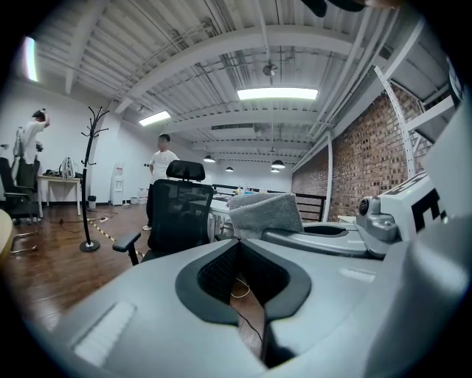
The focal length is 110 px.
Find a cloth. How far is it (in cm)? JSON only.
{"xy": [268, 213], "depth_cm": 12.8}
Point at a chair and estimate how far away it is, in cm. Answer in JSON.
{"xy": [181, 213], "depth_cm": 83.0}
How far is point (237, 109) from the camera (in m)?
2.688
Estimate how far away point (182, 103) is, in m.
2.417
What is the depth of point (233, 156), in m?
5.171
